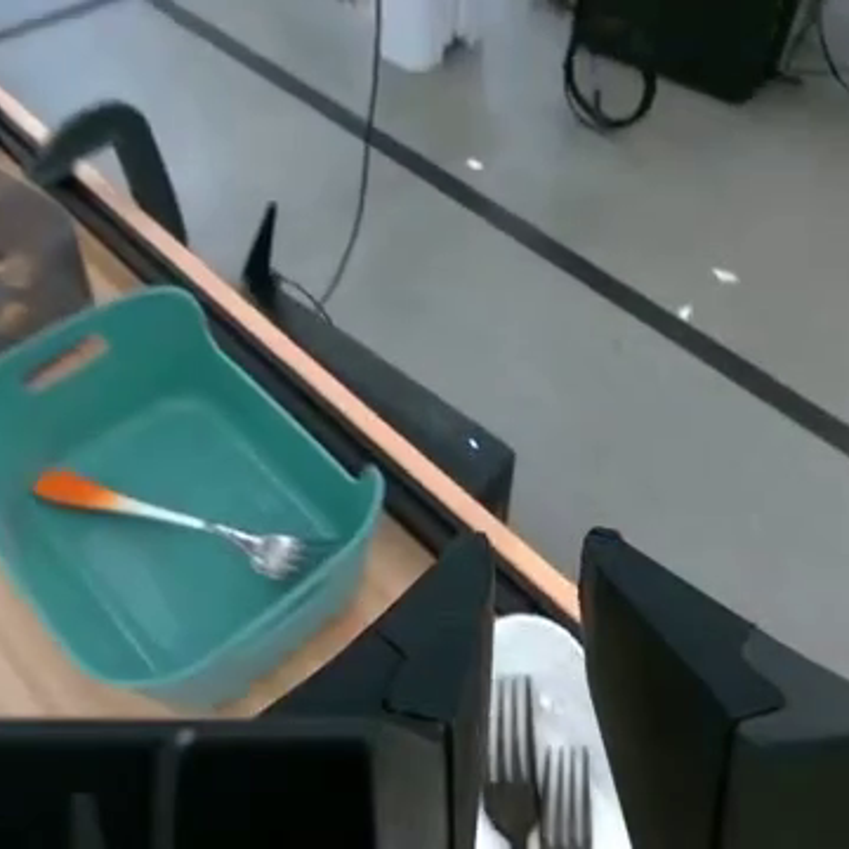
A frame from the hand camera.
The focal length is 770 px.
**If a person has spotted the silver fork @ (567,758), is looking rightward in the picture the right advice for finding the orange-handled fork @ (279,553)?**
no

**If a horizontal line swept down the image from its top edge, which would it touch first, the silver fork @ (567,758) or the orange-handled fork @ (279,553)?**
the orange-handled fork

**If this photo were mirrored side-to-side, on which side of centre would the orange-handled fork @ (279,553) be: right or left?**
right

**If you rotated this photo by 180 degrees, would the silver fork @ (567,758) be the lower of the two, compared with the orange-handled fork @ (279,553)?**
no

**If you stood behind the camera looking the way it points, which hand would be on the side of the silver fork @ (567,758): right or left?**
right

